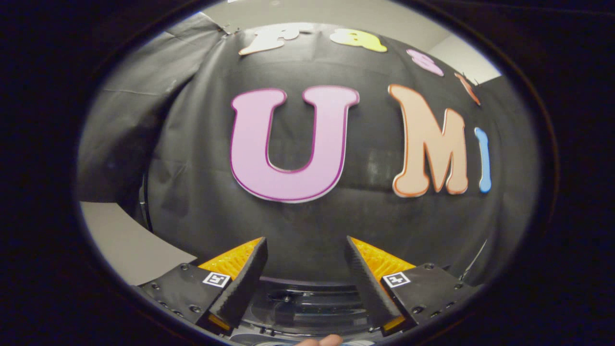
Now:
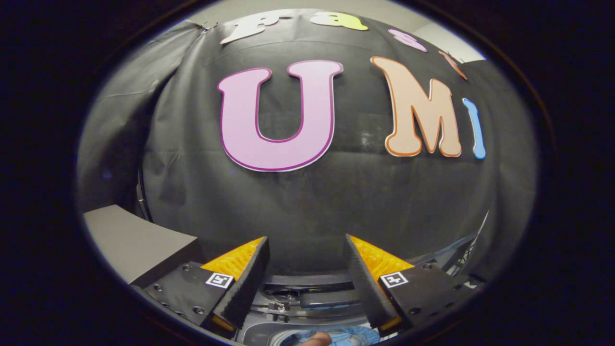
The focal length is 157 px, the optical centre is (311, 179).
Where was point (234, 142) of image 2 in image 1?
[242, 167]
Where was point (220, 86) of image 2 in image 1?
[234, 104]
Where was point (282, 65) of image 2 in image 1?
[298, 88]
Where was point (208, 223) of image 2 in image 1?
[208, 238]
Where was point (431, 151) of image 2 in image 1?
[438, 189]
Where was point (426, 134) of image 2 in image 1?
[435, 172]
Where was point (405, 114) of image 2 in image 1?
[416, 151]
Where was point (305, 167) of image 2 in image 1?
[311, 201]
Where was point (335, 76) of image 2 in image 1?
[351, 107]
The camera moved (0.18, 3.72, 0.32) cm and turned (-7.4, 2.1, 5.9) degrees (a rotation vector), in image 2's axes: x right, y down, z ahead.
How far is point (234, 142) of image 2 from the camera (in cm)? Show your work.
Match in image 1: (242, 167)
Lens distortion: too large to triangulate
Depth by eye: about 32.4 cm
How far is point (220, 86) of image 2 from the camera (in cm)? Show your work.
Match in image 1: (234, 104)
Lens distortion: too large to triangulate
Depth by eye: about 29.0 cm
